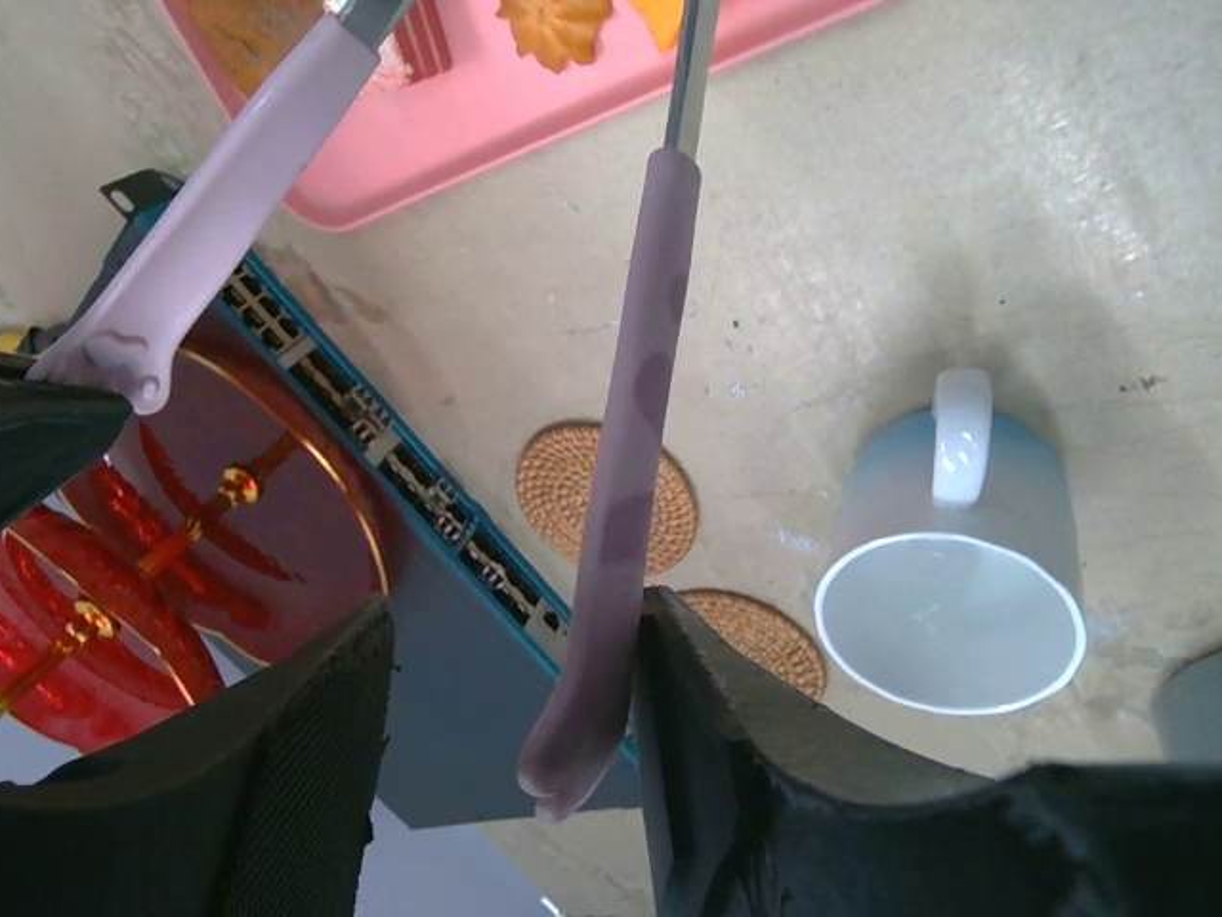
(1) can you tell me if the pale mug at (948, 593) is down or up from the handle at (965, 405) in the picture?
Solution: down
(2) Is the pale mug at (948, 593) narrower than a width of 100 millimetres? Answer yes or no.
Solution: yes
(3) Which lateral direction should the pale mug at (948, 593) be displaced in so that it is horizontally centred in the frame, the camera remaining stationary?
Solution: left
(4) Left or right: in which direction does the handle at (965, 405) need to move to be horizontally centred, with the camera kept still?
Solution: left
